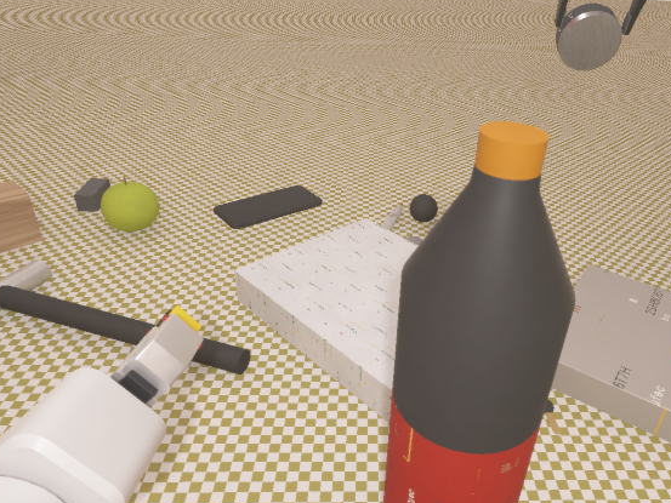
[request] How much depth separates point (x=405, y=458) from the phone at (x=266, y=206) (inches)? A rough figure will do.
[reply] 21 inches.
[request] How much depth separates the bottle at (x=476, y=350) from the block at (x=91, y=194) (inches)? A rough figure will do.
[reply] 23 inches.
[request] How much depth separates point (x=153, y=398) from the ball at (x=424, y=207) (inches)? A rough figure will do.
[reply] 18 inches.
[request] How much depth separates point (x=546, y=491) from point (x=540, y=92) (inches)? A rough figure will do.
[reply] 42 inches.
